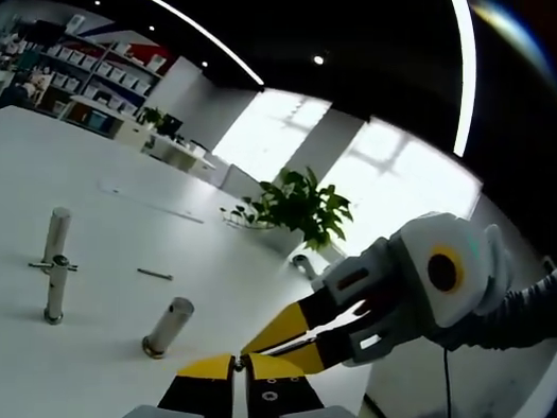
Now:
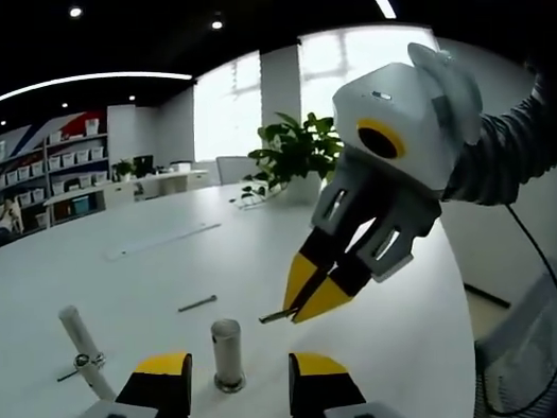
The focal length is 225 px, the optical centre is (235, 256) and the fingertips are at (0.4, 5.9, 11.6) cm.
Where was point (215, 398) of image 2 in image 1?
[137, 354]
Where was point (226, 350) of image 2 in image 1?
[175, 322]
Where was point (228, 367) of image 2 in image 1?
[164, 337]
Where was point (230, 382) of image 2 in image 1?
[155, 349]
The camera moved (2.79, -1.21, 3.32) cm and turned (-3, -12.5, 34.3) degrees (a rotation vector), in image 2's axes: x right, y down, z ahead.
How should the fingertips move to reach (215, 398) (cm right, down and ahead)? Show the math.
Match in image 1: (137, 354)
Lens distortion: large, but it has little effect on this depth
Without the rotation = (137, 354) rotated by (3, 12.5, -34.3) degrees = (253, 359)
Parallax in y = 359 - 398 = -39 px
Pixels from centre = 359 - 256 = 103 px
Depth = (focal length · move down - pixels from centre · move ahead) / parallax = (225 · (-1.21) - 103 · 3.32) / (-39) = (-272.25 - 341.96) / (-39) = -614.21 / (-39) = 15.7 cm
Right of the camera ≈ -1.6 cm
Down from the camera ≈ 11.5 cm
From the fingertips = (right, down, depth) - fingertips = (-1.6, 11.5, 15.7) - (0.4, 5.9, 11.6) = (-2.0, 5.6, 4.1) cm
Between the fingers? no
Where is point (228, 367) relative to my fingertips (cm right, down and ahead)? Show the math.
Match in image 1: (164, 337)
Lens distortion: small
Without the rotation = (164, 337) rotated by (3, 12.5, -34.3) degrees = (265, 334)
Parallax in x = 265 - 228 = 37 px
Pixels from centre = 265 - 235 = 30 px
Depth = (focal length · move right - pixels from centre · move ahead) / parallax = (225 · 2.79 - 30 · 3.32) / 37 = (627.75 - 99.6) / 37 = 528.15 / 37 = 14.3 cm
Right of the camera ≈ -0.5 cm
Down from the camera ≈ 7.7 cm
From the fingertips = (right, down, depth) - fingertips = (-0.5, 7.7, 14.3) - (0.4, 5.9, 11.6) = (-0.9, 1.8, 2.7) cm
Between the fingers? no
